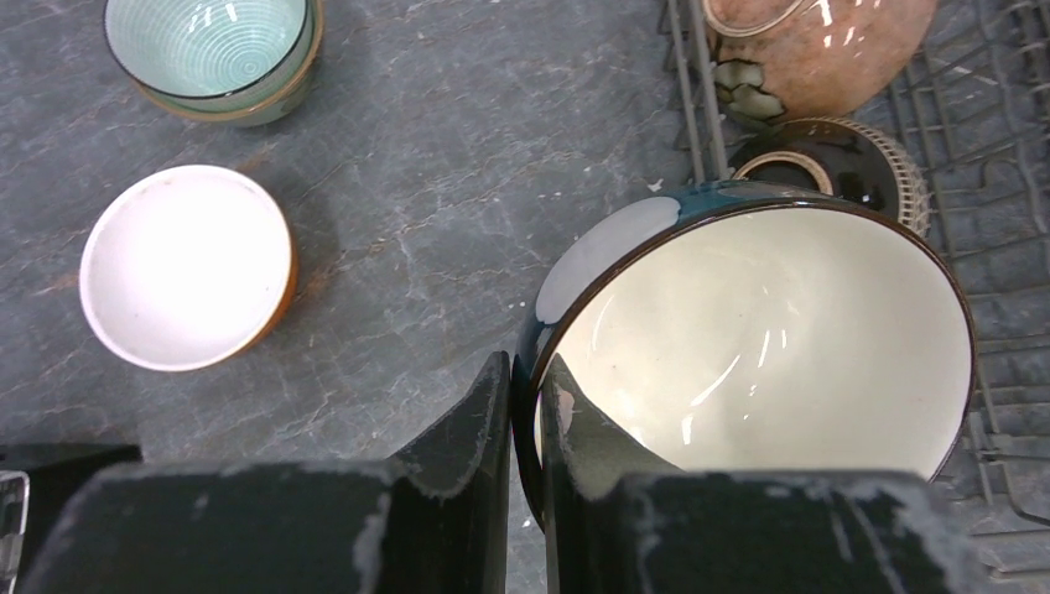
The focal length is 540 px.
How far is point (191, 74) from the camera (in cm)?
32.7
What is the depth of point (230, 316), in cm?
29.6
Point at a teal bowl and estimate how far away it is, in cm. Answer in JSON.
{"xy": [213, 52], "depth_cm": 33.5}
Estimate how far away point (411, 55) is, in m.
0.377
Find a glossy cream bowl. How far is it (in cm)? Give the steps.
Location: (187, 265)
Edge pixels: (83, 309), (286, 227)
Span in pixels = √((286 − 83)² + (309 − 227)²) = 219 px
True span ≈ 11.7 cm
Depth = focal length × true span ÷ span in pixels = 540 × 11.7 ÷ 219 = 28.8 cm
